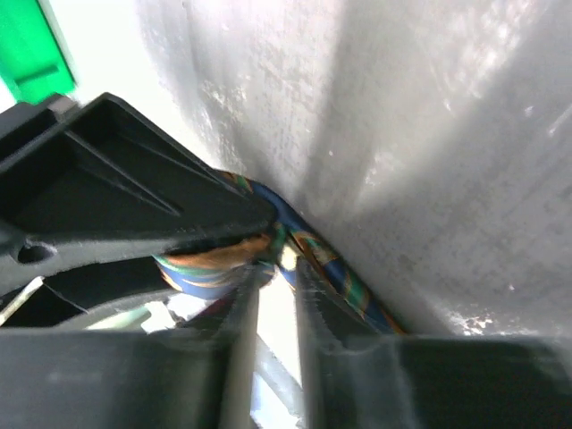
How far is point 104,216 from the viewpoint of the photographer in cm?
11.8

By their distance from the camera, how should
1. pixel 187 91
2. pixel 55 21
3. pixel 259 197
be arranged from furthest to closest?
pixel 55 21 → pixel 187 91 → pixel 259 197

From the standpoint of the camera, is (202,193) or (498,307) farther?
(202,193)

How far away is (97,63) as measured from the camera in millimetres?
263

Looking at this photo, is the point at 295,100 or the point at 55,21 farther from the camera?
the point at 55,21

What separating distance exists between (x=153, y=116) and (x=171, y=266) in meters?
0.131

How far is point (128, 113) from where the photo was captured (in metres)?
0.133

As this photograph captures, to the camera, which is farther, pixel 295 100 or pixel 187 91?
pixel 187 91

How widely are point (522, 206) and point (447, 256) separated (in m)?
0.025

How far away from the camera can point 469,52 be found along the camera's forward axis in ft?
0.198

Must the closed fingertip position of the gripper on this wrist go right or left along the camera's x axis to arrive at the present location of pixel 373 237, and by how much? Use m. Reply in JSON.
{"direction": "right", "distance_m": 0.031}

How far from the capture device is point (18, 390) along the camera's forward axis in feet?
0.102

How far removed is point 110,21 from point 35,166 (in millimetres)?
124

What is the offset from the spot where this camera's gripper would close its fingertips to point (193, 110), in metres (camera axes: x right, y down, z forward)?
(-0.040, -0.071, 0.018)

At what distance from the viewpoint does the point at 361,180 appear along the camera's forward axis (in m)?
0.100

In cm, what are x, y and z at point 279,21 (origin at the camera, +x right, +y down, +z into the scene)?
(-0.2, -5.2, 9.2)

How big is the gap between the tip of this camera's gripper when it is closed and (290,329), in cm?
9.7

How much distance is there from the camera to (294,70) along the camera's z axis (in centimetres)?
9.7

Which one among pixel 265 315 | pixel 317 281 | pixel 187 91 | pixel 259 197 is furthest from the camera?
pixel 265 315

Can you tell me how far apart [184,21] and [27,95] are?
12.63 inches

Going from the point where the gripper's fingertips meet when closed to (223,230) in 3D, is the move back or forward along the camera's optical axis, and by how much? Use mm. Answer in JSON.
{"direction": "back", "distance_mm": 21}

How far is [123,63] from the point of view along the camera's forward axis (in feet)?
0.703

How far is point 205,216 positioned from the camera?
127 mm

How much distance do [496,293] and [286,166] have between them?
7.7 centimetres

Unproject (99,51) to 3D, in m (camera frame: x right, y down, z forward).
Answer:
(-0.131, -0.117, 0.243)

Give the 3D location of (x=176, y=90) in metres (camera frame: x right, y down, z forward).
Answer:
(-0.054, -0.062, 0.171)

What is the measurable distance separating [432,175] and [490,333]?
4.7cm
